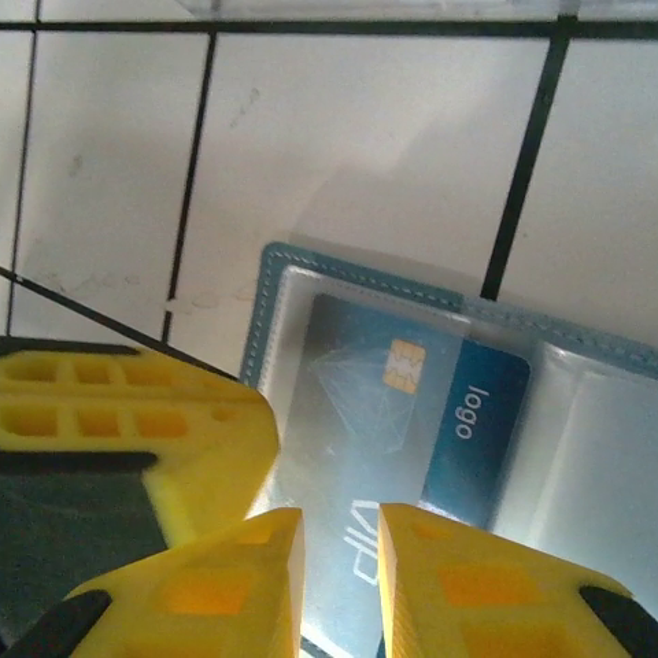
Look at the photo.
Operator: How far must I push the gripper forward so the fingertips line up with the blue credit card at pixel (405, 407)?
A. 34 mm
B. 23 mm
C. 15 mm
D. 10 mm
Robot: A
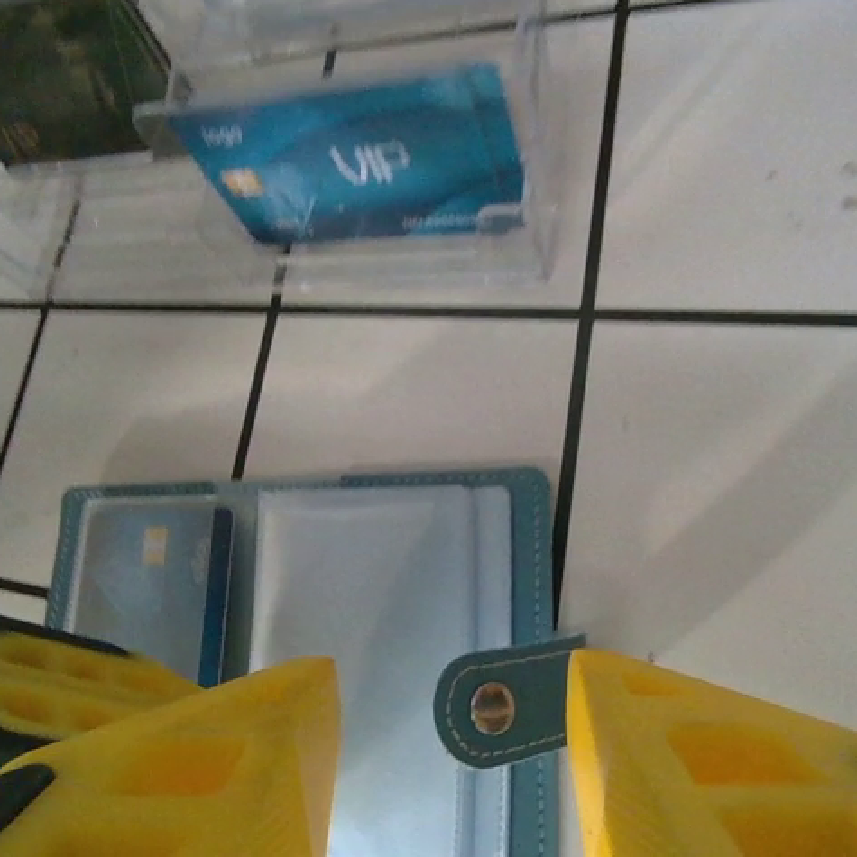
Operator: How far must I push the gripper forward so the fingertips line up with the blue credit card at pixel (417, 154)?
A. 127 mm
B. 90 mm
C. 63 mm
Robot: A
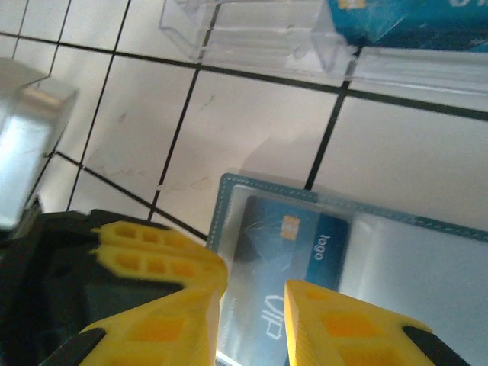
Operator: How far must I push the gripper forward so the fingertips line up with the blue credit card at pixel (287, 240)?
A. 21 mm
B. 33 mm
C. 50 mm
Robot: C
